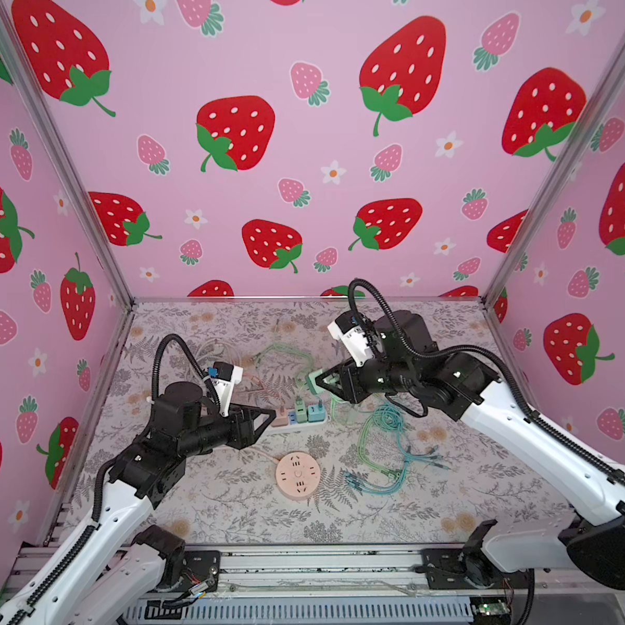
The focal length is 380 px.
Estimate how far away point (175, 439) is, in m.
0.558
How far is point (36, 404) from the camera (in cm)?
83.2
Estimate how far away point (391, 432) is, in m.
0.944
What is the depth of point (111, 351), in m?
1.174
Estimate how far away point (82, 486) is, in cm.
86.9
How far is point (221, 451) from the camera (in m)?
0.920
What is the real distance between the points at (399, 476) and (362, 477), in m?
0.084
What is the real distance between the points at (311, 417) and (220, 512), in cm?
29.2
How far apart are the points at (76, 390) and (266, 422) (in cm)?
61.5
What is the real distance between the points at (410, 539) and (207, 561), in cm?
42.1
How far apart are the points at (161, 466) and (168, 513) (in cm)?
37.6
